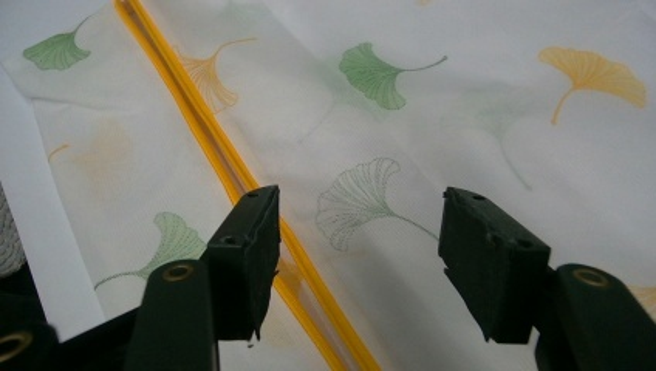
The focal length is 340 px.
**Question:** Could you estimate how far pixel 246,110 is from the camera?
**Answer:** I'd estimate 18.9cm.

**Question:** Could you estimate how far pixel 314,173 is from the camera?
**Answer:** I'd estimate 17.0cm.

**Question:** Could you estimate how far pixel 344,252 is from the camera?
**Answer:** I'd estimate 15.4cm.

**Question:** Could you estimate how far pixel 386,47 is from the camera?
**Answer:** I'd estimate 19.8cm.

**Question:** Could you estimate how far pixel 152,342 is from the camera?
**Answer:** I'd estimate 5.0cm.

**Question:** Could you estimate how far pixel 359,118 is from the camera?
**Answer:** I'd estimate 18.1cm.

